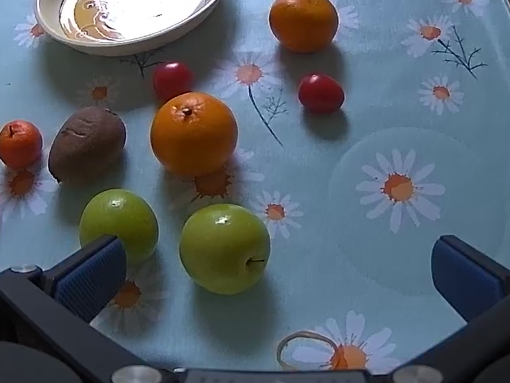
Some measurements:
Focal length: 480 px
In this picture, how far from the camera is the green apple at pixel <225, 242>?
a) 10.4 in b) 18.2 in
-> a
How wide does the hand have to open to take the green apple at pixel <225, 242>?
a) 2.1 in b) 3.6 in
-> a
